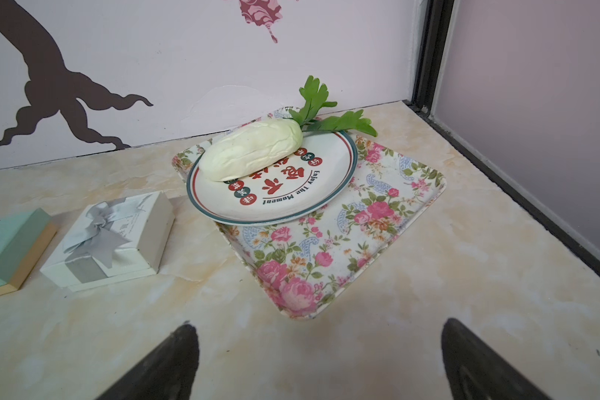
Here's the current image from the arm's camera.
what is distance of the plate at (315, 187) to the camera
Answer in m.
Answer:
0.291
What side-to-side motion aligns the claw with the plate at (315, 187) in m? Count right as positive.
Answer:
-0.006
